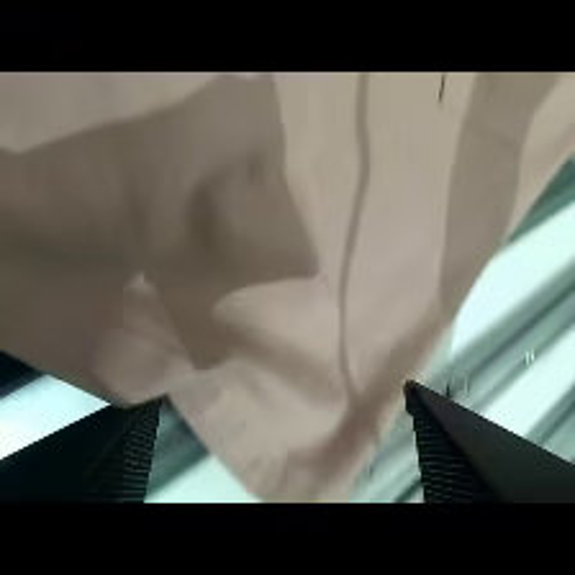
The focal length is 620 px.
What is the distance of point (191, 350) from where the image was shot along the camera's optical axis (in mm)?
180

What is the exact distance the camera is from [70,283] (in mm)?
148

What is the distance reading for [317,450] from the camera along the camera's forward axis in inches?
9.57

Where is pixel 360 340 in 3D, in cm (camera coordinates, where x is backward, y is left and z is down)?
(-23.5, -3.5, 1.6)

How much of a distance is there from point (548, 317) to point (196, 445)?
0.796 feet

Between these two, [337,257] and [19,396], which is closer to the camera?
[19,396]

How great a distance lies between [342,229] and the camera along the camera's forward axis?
0.204m

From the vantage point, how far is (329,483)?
0.846 ft

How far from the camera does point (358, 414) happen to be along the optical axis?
254 mm

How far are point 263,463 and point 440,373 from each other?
0.356ft

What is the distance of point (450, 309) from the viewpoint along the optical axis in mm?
273

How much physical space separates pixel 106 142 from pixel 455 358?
0.685 feet

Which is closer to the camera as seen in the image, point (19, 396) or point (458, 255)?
point (19, 396)

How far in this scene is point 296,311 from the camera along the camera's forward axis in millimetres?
204

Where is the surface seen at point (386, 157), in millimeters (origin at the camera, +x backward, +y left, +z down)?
(-204, -39, -46)

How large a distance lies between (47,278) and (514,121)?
0.635ft

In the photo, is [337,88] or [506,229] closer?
[337,88]

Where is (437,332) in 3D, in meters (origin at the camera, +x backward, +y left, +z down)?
(-0.273, -0.075, 0.015)

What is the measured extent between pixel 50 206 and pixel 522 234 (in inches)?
9.06

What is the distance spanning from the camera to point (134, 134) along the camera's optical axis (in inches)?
5.66
